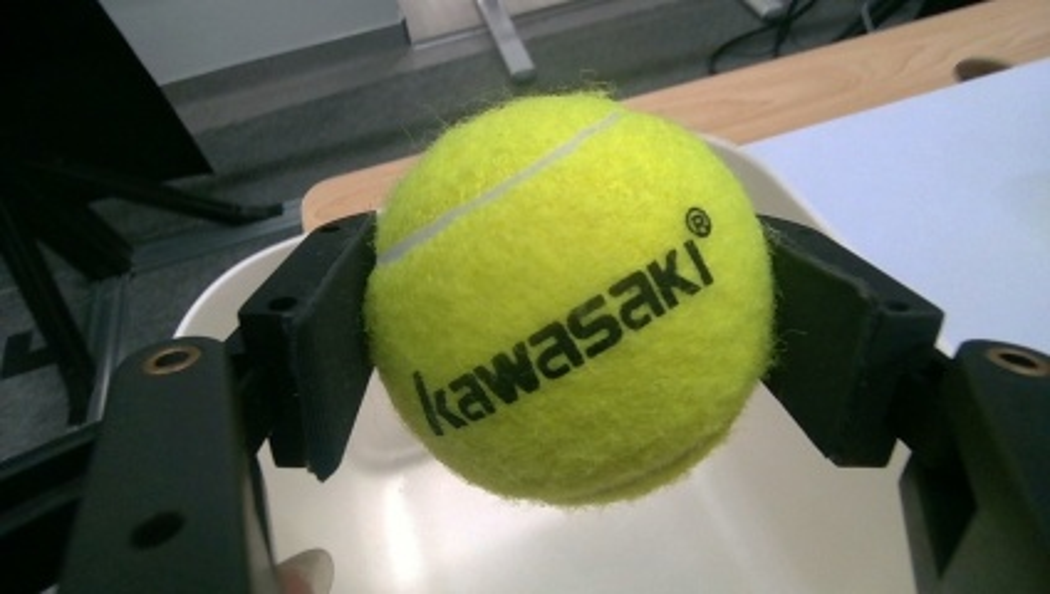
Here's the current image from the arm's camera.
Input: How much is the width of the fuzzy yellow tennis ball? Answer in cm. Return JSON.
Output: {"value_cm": 5}
